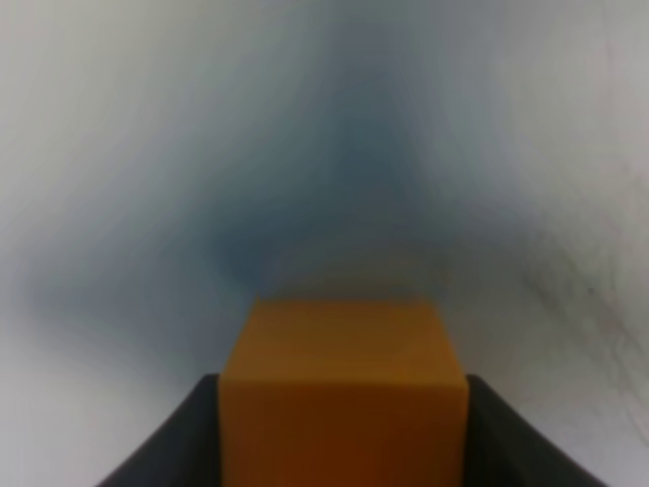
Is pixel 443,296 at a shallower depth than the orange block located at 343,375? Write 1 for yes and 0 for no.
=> 0
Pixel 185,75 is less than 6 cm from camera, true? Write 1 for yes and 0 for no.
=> 0
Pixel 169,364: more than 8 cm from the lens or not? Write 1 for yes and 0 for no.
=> 1
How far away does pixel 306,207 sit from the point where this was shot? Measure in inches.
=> Roughly 5.6 in from the viewpoint.
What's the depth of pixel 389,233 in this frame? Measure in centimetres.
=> The camera is 14.2 cm from pixel 389,233.
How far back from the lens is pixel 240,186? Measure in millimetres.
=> It's about 142 mm away.
